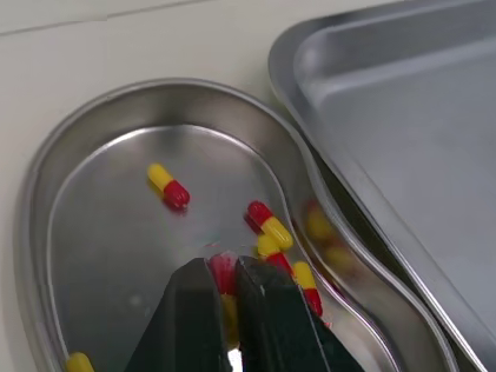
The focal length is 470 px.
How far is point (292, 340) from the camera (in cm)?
6.8
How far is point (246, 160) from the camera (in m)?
0.20
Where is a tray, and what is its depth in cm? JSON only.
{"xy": [443, 99], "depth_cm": 24.9}
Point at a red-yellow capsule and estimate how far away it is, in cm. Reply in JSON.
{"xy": [176, 196], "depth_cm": 18.9}
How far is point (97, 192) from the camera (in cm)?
19.0
